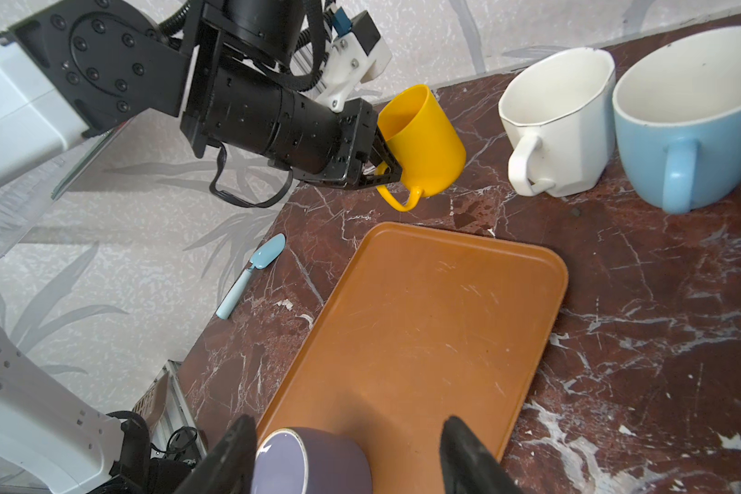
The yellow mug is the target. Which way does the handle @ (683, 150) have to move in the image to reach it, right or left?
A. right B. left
B

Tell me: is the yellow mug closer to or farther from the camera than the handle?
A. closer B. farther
B

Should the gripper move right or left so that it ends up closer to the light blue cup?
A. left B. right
B

